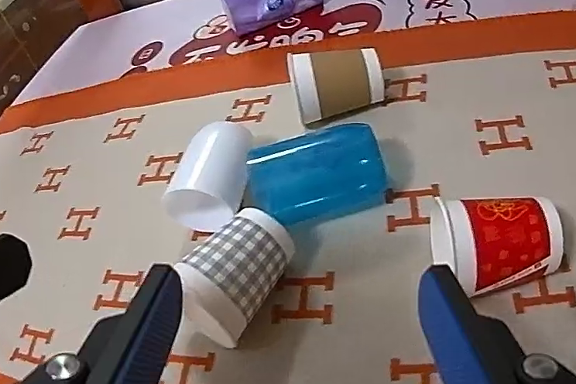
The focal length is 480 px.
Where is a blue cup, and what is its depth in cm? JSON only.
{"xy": [318, 178], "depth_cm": 35.3}
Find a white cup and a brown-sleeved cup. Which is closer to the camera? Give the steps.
White cup: pixel (207, 176), depth: about 37.8 cm
Brown-sleeved cup: pixel (337, 85), depth: about 42.9 cm
Comparison: 37.8 < 42.9
Closer: white cup
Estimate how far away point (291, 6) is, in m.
0.633
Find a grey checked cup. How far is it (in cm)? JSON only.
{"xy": [234, 271], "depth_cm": 30.1}
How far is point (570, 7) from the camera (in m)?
0.491
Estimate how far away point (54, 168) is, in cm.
55.3
